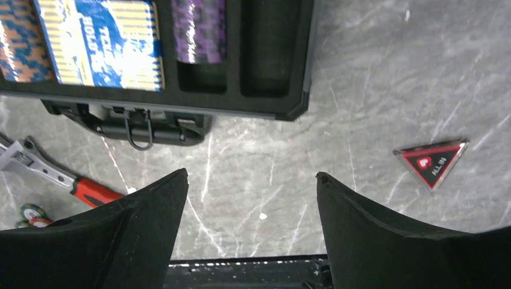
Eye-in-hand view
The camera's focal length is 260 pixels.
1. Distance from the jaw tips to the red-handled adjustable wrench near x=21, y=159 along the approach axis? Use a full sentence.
The red-handled adjustable wrench near x=21, y=159 lies ahead of the gripper tips, along the gripper axis, by 10.8 centimeters.
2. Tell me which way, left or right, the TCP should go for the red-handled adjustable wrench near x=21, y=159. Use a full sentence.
Horizontally, the red-handled adjustable wrench near x=21, y=159 is offset from the gripper to the left.
